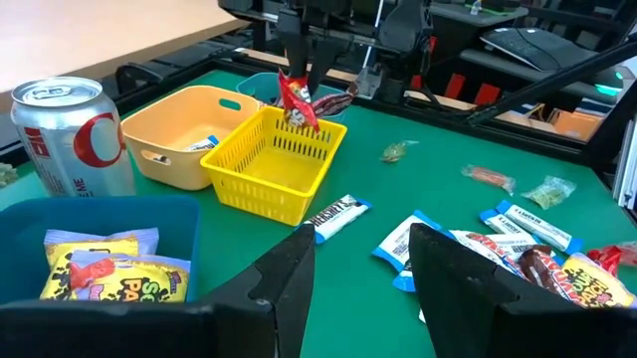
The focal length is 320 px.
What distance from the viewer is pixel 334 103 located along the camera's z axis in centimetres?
43.1

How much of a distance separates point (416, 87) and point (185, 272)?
0.556 metres

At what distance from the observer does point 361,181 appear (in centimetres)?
41.3

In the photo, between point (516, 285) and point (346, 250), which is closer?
point (516, 285)

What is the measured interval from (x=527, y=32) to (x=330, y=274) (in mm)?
1038

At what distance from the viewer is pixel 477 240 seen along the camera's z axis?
0.306 m

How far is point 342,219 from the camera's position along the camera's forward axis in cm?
34.0

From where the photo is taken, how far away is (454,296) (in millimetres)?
72

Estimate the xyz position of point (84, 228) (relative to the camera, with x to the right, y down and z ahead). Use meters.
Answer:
(-0.179, 0.035, 0.240)

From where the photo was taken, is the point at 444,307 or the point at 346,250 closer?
the point at 444,307

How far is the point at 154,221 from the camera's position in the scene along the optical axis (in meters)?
0.254

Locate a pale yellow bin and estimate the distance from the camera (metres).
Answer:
[184,139], 0.421 metres

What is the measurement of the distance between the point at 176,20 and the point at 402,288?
2.881 ft

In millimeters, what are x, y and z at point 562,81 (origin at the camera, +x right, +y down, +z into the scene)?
(373, -156, 491)

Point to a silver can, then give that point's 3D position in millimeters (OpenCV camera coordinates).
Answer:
[69,134], at (-181, -34, 229)

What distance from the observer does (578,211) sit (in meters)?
0.431

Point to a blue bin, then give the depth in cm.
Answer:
[60,219], 23.3 cm

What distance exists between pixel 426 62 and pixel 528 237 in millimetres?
334

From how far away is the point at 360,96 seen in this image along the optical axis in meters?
0.601
